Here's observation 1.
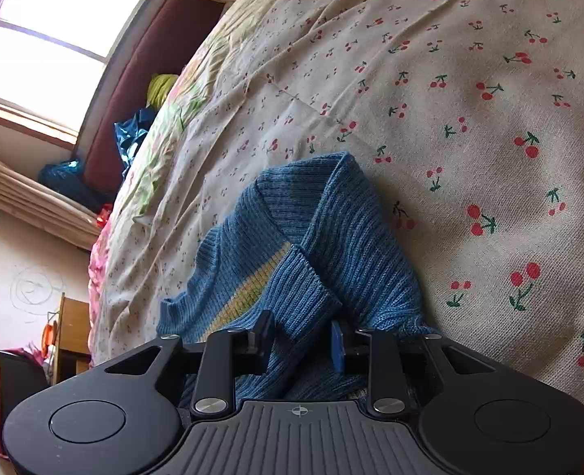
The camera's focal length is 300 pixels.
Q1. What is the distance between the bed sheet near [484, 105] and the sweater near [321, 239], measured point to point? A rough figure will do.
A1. 116 mm

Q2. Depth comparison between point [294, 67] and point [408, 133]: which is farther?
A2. point [294, 67]

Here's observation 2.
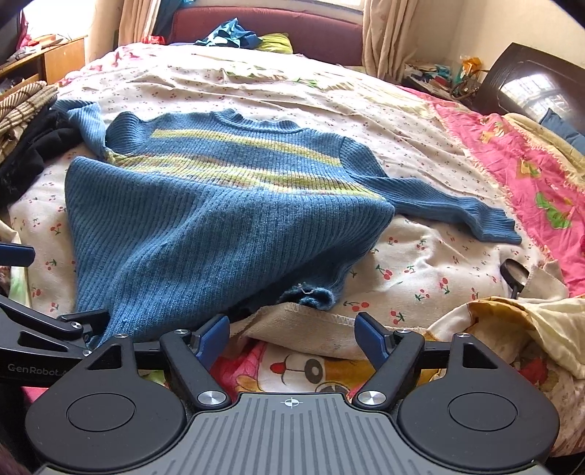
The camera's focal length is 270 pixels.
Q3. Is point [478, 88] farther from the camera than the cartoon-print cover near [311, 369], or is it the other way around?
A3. point [478, 88]

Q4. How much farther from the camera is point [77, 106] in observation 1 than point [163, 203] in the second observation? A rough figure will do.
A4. 1595 mm

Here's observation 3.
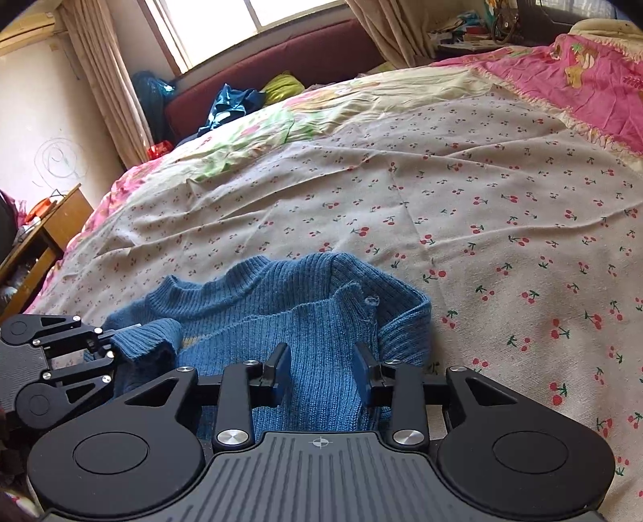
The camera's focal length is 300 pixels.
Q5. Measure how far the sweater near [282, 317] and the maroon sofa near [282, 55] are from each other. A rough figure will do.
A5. 2048 mm

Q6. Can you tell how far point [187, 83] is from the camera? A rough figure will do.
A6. 1821 mm

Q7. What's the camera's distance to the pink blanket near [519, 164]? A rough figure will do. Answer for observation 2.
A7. 477 mm

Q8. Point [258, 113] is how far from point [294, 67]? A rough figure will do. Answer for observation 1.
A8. 69 mm

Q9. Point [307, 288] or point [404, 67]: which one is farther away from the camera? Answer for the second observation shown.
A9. point [404, 67]

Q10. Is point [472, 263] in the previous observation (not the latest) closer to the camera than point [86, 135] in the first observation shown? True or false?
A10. true

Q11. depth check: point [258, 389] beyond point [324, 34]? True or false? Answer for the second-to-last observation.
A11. false

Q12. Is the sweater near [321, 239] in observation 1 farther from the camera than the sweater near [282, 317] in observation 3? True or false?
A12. false

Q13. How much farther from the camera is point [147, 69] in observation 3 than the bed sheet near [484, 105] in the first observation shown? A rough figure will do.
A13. 1565 mm

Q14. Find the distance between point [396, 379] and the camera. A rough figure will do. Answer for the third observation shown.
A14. 83 mm

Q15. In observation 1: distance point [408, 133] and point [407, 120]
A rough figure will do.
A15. 10 mm

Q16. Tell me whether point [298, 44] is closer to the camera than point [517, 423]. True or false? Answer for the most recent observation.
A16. false

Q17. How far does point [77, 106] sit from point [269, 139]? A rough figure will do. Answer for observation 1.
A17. 2460 mm

